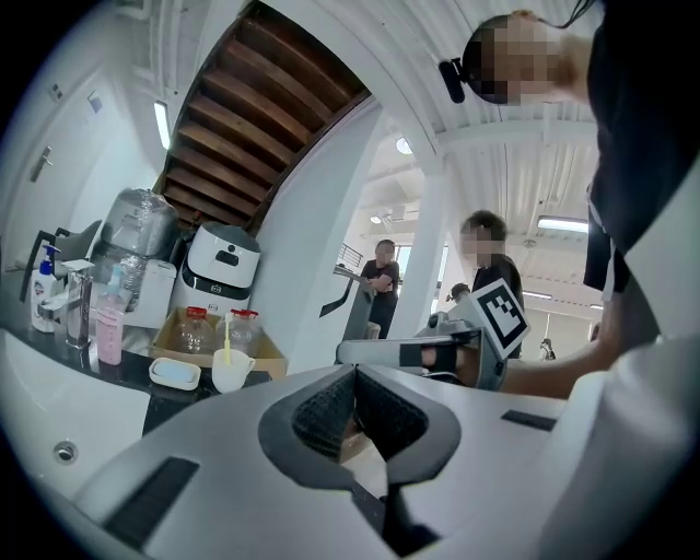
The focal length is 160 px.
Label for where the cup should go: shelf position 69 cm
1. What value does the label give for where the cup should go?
The label gives 69 cm for where the cup should go.
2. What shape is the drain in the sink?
The drain in the sink is round.
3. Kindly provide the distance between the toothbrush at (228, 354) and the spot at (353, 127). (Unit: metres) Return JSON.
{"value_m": 1.764}
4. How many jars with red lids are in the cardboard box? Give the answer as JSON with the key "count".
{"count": 2}
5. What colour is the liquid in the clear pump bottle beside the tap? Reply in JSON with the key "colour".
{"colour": "pink"}
